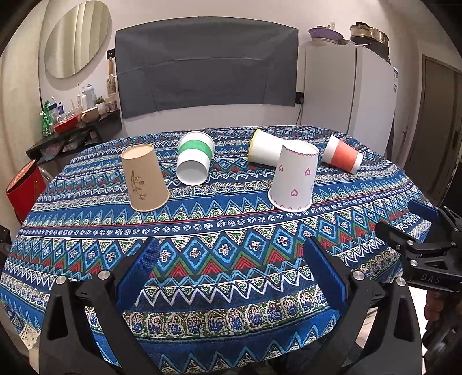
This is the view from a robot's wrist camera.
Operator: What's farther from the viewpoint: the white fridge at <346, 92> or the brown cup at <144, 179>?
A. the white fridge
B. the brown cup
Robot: A. the white fridge
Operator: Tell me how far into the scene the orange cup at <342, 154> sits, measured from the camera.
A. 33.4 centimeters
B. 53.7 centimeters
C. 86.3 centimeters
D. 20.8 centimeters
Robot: A. 33.4 centimeters
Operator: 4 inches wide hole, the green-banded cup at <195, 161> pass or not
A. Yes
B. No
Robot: A. Yes
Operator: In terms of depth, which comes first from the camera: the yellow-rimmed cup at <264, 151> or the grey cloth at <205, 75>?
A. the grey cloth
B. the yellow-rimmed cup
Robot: B. the yellow-rimmed cup
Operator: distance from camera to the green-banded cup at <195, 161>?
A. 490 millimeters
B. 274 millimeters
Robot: B. 274 millimeters
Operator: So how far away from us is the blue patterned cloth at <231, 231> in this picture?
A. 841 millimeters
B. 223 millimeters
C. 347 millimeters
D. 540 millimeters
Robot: B. 223 millimeters
